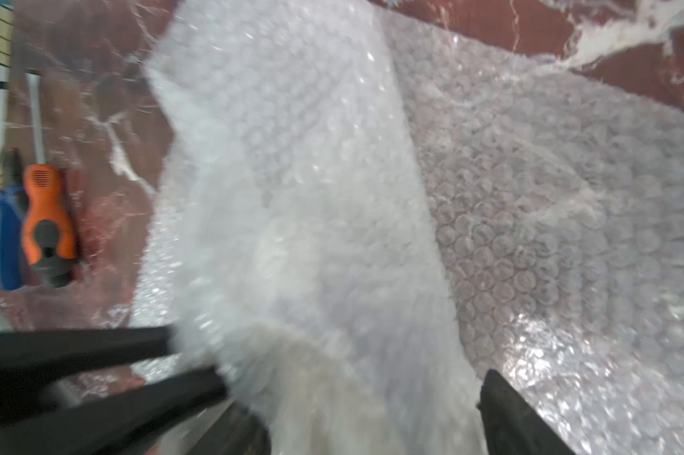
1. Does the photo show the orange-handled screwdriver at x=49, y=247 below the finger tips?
No.
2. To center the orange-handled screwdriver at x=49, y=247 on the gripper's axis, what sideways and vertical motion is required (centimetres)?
30.8 centimetres to the left and 4.3 centimetres down.
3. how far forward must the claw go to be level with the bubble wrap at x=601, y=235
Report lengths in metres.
0.046 metres.
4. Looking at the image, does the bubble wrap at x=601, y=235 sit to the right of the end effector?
Yes.
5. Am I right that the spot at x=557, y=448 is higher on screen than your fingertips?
No.
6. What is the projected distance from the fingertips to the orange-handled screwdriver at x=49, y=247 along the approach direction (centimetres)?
15.8 centimetres.
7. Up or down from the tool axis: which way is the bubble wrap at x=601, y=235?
Up.
